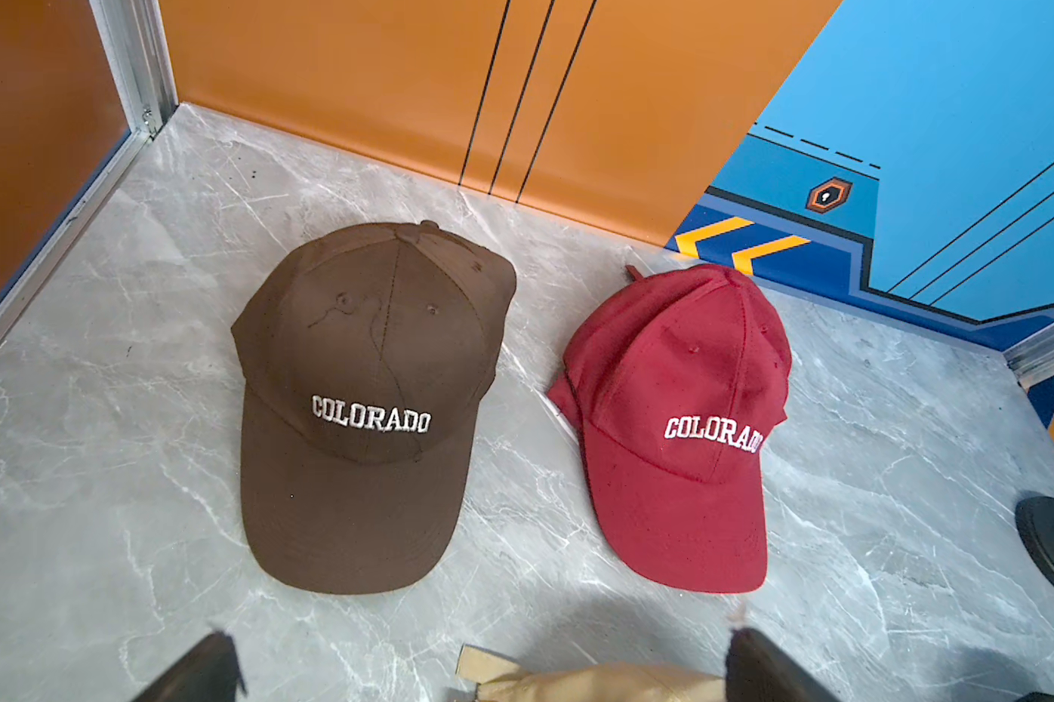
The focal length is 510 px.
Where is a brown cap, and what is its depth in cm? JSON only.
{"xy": [368, 330], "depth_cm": 30.2}
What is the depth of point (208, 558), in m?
0.33
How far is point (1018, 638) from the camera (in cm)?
47.4
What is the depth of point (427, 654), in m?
0.34
